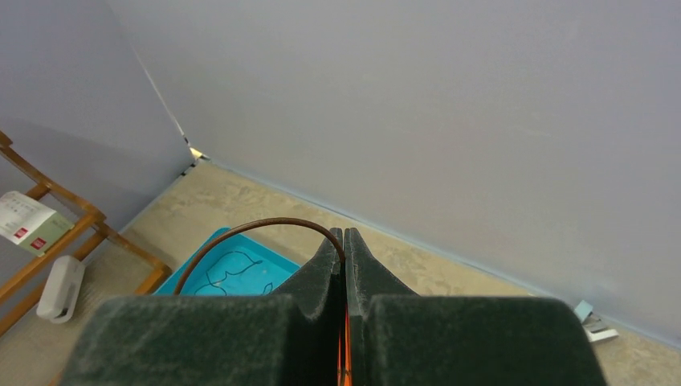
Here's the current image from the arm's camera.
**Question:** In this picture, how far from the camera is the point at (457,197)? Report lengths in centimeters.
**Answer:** 46.2 centimetres

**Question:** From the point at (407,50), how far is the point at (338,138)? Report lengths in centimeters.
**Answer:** 18.0 centimetres

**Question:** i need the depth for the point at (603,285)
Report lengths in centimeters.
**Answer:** 44.1 centimetres

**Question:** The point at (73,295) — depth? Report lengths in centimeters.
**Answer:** 55.4 centimetres

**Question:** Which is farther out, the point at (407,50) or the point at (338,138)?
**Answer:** The point at (338,138)

